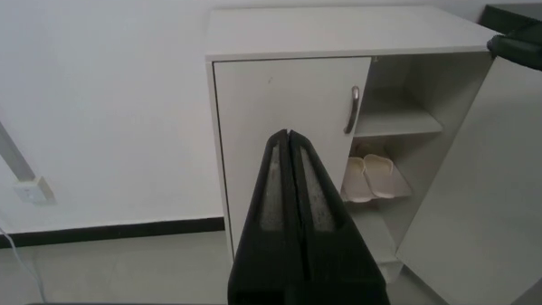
**Question:** What is the distance between the camera and the point at (327, 99) in cm?
**Answer:** It's 49.7 centimetres away.

**Question:** The point at (20, 130) and the point at (253, 171): which of them is farther from the lens?
**Answer:** The farther one is the point at (20, 130).

**Question:** What's the straight distance from the point at (253, 171) over to the point at (348, 23) in cm?
**Answer:** That's roughly 33.1 centimetres.

**Question:** Find the distance between the point at (451, 290) and the camera. Report lengths in cm.
**Answer:** The point at (451, 290) sits about 78.1 centimetres away.

**Question:** The point at (348, 23) is less than 30 centimetres from camera, true?
**Answer:** No.

